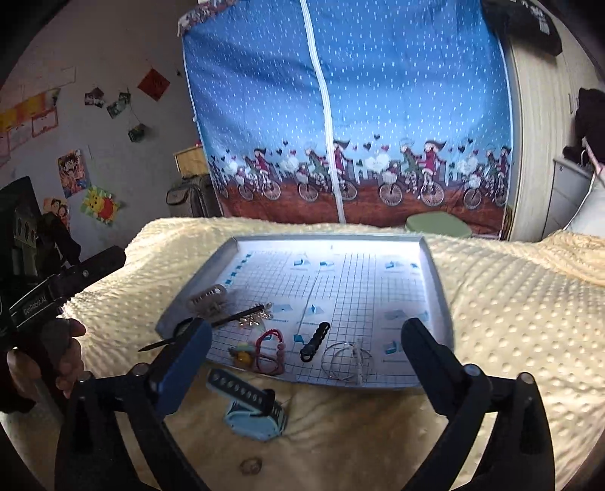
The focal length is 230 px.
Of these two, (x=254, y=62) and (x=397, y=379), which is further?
(x=254, y=62)

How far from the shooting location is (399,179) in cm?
81.8

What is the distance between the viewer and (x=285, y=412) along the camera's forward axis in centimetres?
18.7

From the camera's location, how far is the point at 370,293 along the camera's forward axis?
0.982 ft

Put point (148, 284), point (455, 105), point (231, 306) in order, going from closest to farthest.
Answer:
point (231, 306) < point (148, 284) < point (455, 105)

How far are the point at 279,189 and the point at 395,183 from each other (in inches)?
21.22

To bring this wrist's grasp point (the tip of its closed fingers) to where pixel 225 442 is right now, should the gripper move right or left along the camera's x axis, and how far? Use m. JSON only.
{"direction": "left", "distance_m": 0.075}

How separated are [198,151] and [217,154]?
0.40m

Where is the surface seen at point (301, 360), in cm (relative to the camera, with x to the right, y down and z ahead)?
(-0.3, 11.4, 23.4)

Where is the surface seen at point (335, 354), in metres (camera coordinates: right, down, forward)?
(0.034, 0.107, 0.234)

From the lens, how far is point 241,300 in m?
0.33

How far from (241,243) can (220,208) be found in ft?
3.46

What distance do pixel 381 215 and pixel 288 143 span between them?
50.2 centimetres

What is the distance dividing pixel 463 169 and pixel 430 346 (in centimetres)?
90.8

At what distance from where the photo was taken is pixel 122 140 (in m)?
1.49

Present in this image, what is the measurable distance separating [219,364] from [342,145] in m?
0.85

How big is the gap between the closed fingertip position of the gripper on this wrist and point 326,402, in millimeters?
125

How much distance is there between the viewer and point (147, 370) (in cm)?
6.1

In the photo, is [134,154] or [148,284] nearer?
[148,284]

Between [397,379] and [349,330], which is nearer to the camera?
[397,379]

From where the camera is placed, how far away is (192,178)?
1375 millimetres

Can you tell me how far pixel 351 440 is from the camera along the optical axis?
0.499ft

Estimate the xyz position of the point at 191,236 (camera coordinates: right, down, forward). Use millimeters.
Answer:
(-274, -46, 517)

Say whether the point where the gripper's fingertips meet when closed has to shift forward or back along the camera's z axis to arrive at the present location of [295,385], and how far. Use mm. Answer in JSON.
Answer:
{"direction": "forward", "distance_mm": 81}

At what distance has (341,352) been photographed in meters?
0.23

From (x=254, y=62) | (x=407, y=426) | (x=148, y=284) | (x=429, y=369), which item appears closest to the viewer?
(x=429, y=369)

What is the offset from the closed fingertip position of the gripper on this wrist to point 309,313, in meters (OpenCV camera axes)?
(0.005, 0.038, 0.160)
